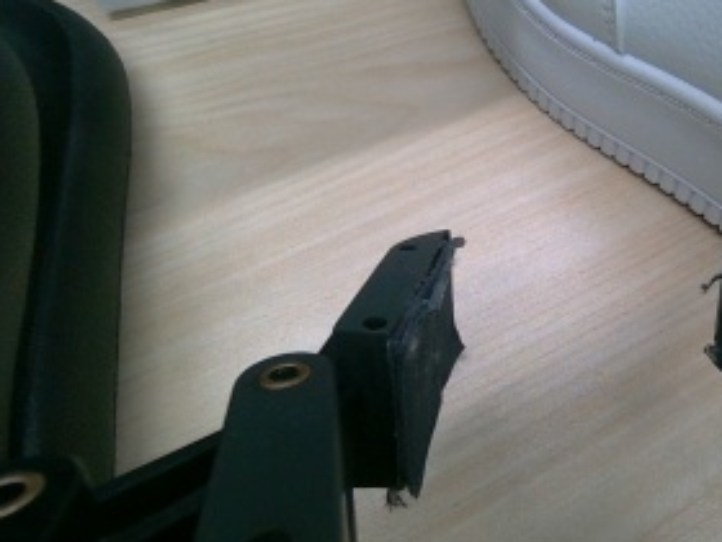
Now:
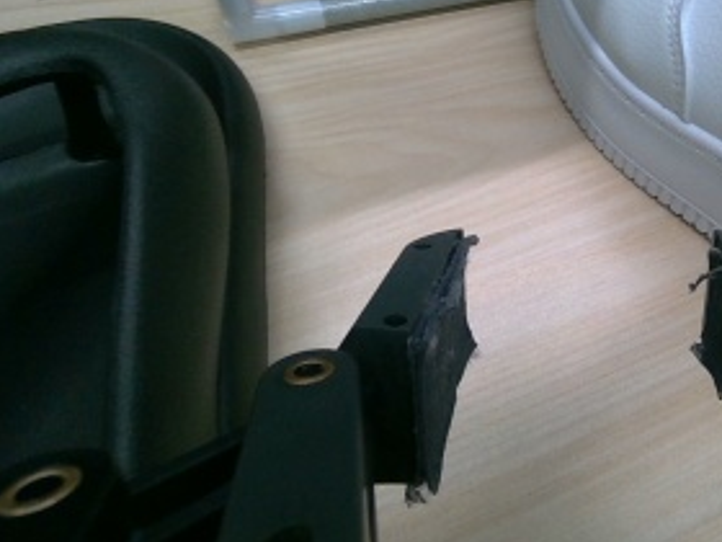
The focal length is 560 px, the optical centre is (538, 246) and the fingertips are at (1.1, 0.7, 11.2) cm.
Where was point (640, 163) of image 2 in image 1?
[577, 111]
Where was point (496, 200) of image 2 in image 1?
[415, 164]
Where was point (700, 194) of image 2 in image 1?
[646, 139]
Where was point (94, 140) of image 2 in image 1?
out of view
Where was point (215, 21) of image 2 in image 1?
out of view
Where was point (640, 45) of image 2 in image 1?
out of view
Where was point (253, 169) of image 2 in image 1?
[112, 146]
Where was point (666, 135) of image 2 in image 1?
[600, 72]
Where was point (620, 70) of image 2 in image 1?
[543, 3]
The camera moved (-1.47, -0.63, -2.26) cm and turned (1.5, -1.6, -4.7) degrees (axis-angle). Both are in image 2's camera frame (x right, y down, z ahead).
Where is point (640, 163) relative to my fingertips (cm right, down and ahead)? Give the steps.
Match in image 1: (577, 111)
Lens distortion: small
Without the rotation = (577, 111) rotated by (-1.5, 1.6, 4.7) degrees = (603, 130)
Parallax in x = 603 - 640 = -37 px
Pixels from centre = 603 - 538 = 65 px
Depth = (focal length * move right - pixels from centre * move ahead) / parallax = (560 * (-1.47) - 65 * (-2.26)) / (-37) = (-823.2 - (-146.9)) / (-37) = -676.3 / (-37) = 18.3 cm
Right of the camera = (x - centre x) * depth / focal length = (640 - 538) * 18.3 / 560 = 3.3 cm
Down from the camera = (y - centre y) * depth / focal length = (163 - 246) * 18.3 / 560 = -2.7 cm
From the fingertips = (right, down, depth) - fingertips = (3.3, -2.7, 18.3) - (1.1, 0.7, 11.2) = (2.2, -3.4, 7.1) cm
If I closed now, would that point be between the fingertips? no
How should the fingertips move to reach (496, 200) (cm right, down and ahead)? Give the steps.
Match in image 1: (415, 164)
Lens distortion: small
Without the rotation = (415, 164) rotated by (-1.5, 1.6, 4.7) degrees = (438, 170)
Parallax in x = 438 - 496 = -58 px
Pixels from centre = 438 - 538 = -100 px
Depth = (focal length * move right - pixels from centre * move ahead) / parallax = (560 * (-1.47) - (-100) * (-2.26)) / (-58) = (-823.2 - 226) / (-58) = -1049.2 / (-58) = 18.1 cm
Right of the camera = (x - centre x) * depth / focal length = (496 - 538) * 18.1 / 560 = -1.4 cm
Down from the camera = (y - centre y) * depth / focal length = (200 - 246) * 18.1 / 560 = -1.5 cm
From the fingertips = (right, down, depth) - fingertips = (-1.4, -1.5, 18.1) - (1.1, 0.7, 11.2) = (-2.5, -2.2, 6.9) cm
If I closed now, would that point be between the fingertips? no
